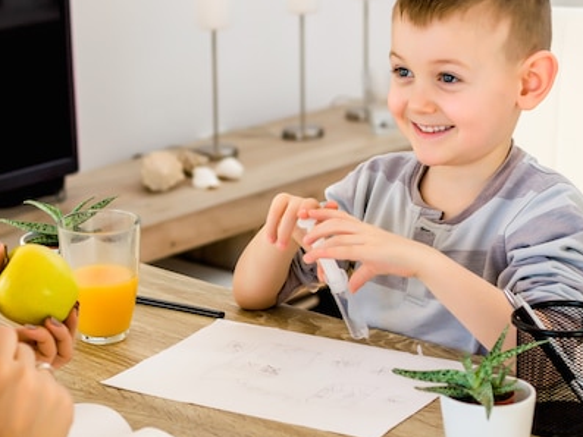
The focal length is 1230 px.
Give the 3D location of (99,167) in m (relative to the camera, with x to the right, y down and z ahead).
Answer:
(-0.47, -0.12, 3.01)

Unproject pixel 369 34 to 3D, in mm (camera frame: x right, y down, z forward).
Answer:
(235, -556, 3723)

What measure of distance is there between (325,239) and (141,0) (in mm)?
1826

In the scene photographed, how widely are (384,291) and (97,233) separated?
36 cm

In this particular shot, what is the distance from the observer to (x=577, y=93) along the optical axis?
70.2 inches

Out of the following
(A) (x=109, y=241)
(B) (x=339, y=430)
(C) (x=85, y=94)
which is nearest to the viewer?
(B) (x=339, y=430)

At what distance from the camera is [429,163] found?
59.7 inches

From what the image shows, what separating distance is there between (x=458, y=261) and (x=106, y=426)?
529 millimetres

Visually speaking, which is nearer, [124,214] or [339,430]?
[339,430]

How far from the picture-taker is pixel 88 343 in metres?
1.39

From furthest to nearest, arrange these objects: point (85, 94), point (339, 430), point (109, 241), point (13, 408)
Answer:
point (85, 94) → point (109, 241) → point (339, 430) → point (13, 408)

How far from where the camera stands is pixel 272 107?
3471mm

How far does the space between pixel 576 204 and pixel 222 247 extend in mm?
1620

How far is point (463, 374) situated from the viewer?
107 centimetres

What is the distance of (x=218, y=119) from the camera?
324 cm

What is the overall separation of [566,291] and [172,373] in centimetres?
43

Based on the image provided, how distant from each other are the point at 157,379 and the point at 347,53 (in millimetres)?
2495

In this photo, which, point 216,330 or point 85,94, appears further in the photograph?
point 85,94

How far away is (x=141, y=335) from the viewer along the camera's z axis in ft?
4.63

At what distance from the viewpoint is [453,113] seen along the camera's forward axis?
148 centimetres

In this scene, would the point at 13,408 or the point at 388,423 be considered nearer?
the point at 13,408

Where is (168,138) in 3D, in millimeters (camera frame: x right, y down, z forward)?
(-319, -207, 3183)

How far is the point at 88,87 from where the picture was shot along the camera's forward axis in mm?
2950
